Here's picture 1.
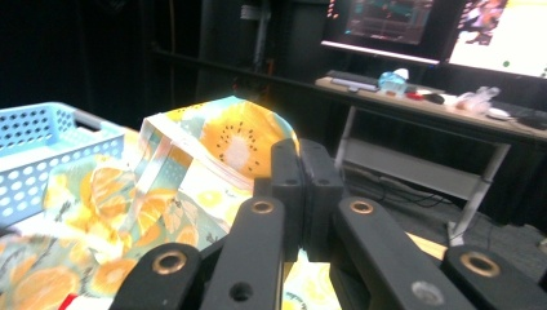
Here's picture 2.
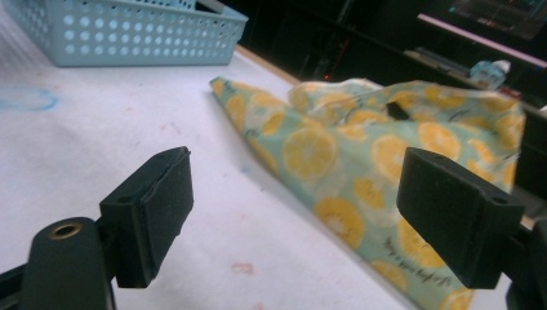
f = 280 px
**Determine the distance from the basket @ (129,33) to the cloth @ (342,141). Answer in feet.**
1.0

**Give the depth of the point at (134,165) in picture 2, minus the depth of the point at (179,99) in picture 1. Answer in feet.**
-4.2

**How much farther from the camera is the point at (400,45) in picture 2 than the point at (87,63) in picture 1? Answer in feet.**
1.5

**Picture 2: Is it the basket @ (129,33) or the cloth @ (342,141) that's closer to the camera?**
cloth

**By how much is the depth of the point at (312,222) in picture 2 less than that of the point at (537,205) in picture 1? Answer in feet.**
4.4

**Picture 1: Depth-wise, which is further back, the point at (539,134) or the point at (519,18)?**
point at (519,18)

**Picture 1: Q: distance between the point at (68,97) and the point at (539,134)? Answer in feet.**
6.1

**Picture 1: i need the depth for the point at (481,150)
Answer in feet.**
4.8

